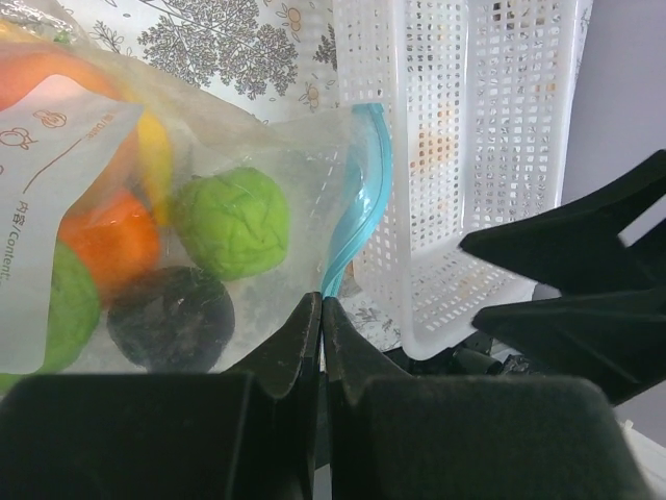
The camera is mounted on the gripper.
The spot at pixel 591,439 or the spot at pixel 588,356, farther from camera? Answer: the spot at pixel 588,356
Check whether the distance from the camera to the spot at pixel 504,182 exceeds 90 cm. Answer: no
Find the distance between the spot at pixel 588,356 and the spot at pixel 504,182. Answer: approximately 32.0 cm
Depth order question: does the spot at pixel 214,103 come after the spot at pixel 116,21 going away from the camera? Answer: yes
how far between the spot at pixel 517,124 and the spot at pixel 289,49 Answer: approximately 27.3 cm
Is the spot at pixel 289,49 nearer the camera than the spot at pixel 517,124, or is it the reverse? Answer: the spot at pixel 289,49
